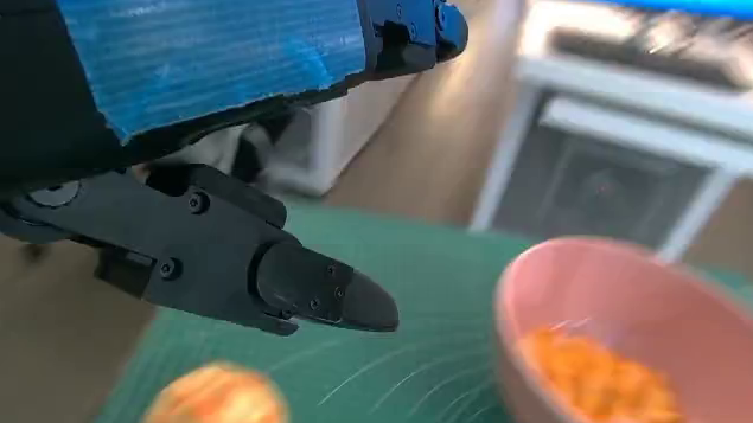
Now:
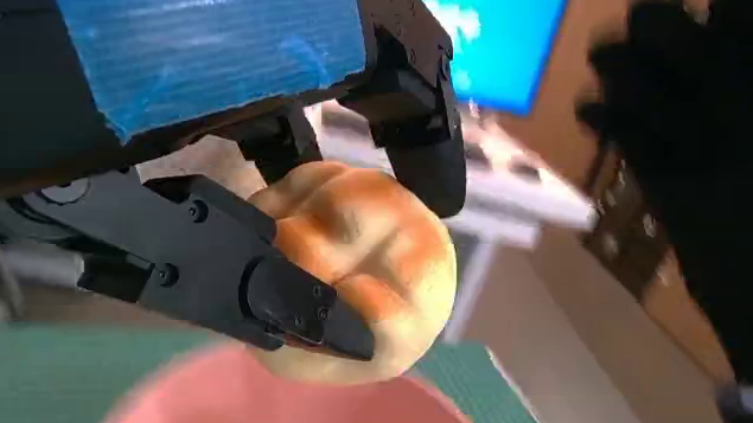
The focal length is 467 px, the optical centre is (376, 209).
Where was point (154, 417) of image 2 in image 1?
[515, 286]
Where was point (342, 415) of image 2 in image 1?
[632, 310]
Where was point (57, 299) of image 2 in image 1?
[301, 200]
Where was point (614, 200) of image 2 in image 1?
out of view
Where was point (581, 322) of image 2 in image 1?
out of view
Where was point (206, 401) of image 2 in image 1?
[536, 282]
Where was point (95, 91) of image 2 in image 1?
on the gripper
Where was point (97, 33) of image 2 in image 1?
on the gripper
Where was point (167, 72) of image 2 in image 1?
on the gripper
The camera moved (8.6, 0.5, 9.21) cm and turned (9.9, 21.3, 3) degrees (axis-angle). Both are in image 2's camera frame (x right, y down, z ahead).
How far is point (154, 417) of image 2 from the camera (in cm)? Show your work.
Same point in image 1: (515, 286)
Lens distortion: small
With the camera's turn undone = (515, 286) rotated by (-9.9, -21.3, -3) degrees = (345, 365)
Disparity in x = 345 - 154 = 191 px
Pixels from centre = 345 - 376 = -31 px
Depth = (focal length × move right - pixels from centre × move ahead) / disparity = (467 × 8.6 - (-31) × 9.21) / 191 = (4016.2 - (-285.51)) / 191 = 4301.71 / 191 = 22.5 cm
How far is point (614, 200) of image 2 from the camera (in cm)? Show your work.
Same point in image 1: out of view, so can't triangulate
Depth ≈ 298.3 cm
